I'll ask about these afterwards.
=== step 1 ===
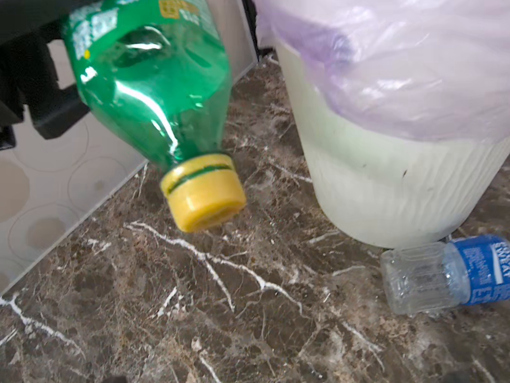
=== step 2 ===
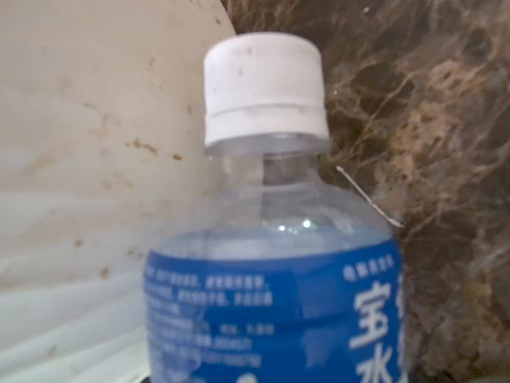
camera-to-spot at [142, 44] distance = 96mm
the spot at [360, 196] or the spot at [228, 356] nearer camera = the spot at [228, 356]
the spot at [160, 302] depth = 73mm
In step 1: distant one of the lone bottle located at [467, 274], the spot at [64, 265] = the spot at [64, 265]
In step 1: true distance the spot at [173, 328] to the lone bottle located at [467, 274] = 336mm
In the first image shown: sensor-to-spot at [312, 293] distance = 379mm
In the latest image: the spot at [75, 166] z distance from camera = 79mm
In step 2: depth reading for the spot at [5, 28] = 72mm
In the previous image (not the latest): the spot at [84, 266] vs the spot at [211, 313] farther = the spot at [84, 266]
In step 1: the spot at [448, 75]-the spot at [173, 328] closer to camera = the spot at [448, 75]
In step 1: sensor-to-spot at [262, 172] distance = 508mm
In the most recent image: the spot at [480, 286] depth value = 77mm
